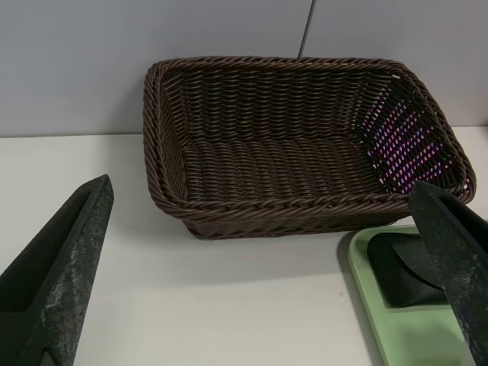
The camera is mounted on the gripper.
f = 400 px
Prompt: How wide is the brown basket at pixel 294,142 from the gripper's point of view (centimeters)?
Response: About 18.9 cm.

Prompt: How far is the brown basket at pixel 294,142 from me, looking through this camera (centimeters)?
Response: About 49.7 cm.

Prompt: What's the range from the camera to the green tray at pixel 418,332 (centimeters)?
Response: About 37.0 cm.

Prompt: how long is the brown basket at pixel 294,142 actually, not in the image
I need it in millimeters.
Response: About 299 mm.

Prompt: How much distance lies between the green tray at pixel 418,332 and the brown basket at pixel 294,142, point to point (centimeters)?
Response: About 25.1 cm.

